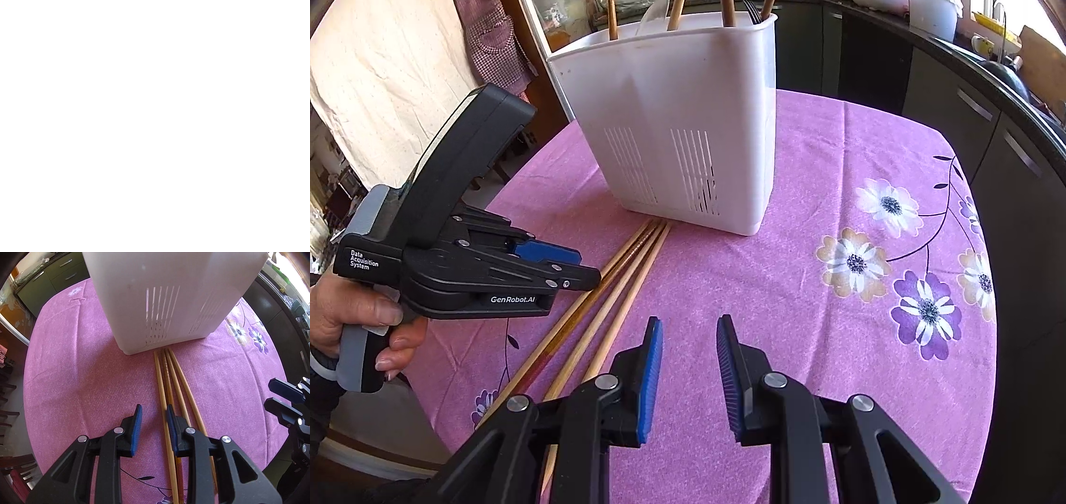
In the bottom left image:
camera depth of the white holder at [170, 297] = 7.0 cm
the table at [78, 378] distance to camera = 13.8 cm
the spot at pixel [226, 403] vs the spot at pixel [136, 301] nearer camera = The spot at pixel [136, 301]
